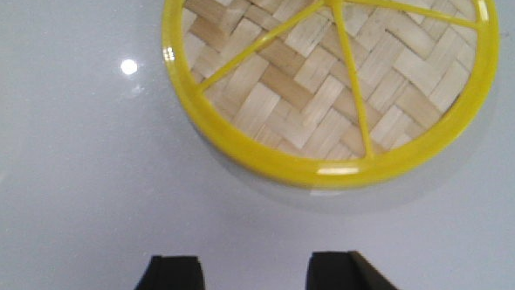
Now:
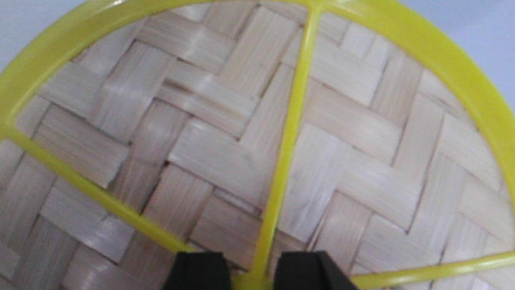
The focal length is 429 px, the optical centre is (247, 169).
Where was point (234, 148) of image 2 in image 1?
out of view
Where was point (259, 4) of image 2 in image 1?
out of view
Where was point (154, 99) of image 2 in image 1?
out of view
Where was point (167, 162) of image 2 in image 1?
out of view
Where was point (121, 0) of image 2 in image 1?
out of view
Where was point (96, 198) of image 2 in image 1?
out of view
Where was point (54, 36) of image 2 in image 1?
out of view
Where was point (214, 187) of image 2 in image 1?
out of view
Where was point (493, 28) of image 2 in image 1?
out of view
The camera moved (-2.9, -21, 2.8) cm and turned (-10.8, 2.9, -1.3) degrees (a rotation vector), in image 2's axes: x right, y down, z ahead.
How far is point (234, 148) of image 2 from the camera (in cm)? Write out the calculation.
Match in image 1: out of view, so can't triangulate
Estimated depth ≈ 14.2 cm
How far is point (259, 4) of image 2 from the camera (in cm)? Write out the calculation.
Match in image 1: out of view, so can't triangulate
Estimated depth ≈ 16.3 cm
